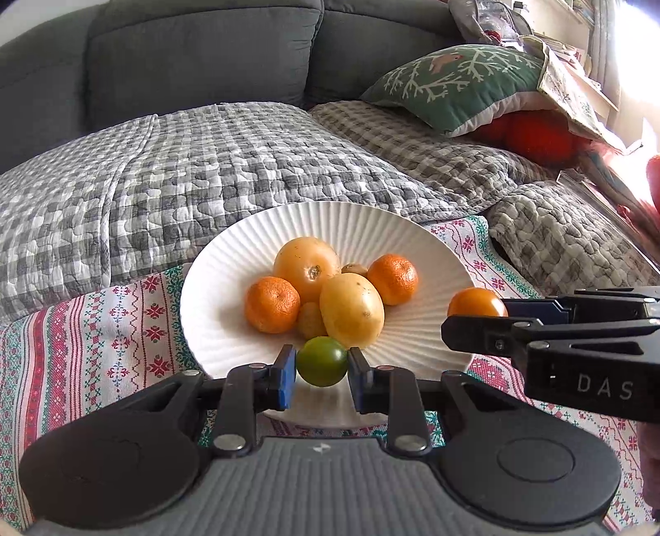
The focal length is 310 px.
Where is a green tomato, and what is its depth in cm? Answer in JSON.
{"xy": [321, 361], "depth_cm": 14.1}
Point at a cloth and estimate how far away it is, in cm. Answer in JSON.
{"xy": [72, 358], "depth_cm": 17.9}
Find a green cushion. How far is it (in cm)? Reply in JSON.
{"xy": [457, 88], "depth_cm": 36.8}
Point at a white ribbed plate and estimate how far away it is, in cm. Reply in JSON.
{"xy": [221, 339], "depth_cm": 18.2}
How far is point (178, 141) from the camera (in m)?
0.399
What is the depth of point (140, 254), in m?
0.244
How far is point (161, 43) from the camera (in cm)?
46.5
